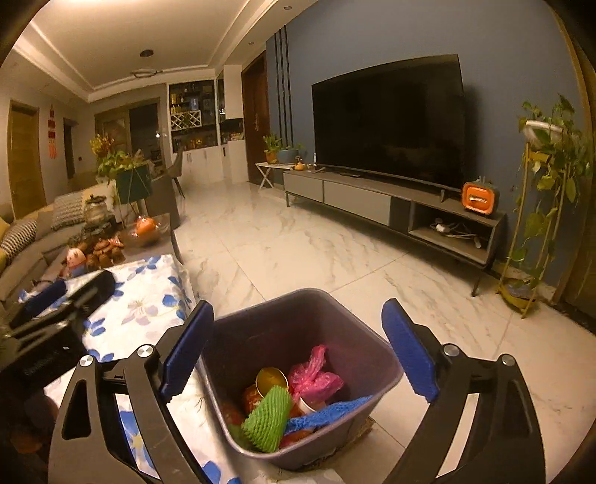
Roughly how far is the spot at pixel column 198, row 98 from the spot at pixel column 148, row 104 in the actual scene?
1.15 m
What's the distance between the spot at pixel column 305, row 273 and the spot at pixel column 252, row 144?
3.47 m
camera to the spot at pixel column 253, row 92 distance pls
3.38 m
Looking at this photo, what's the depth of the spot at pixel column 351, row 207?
1.57 m
